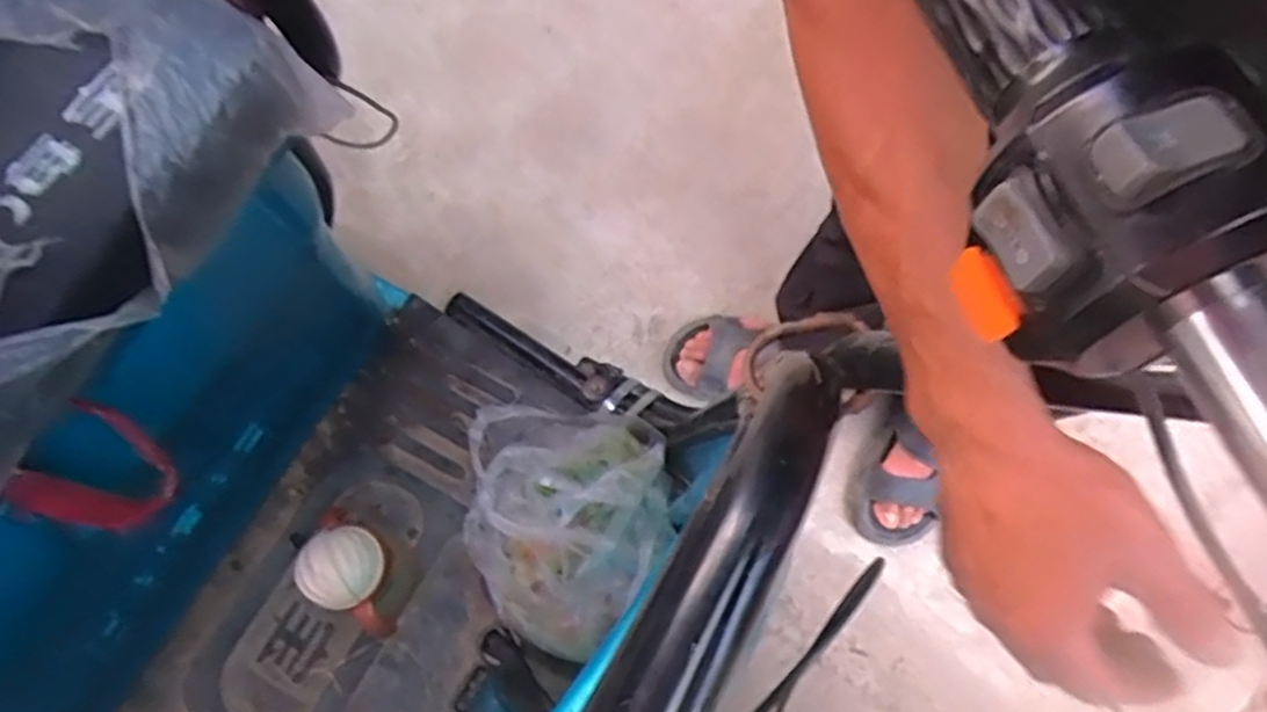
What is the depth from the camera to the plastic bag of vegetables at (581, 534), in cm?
77.5
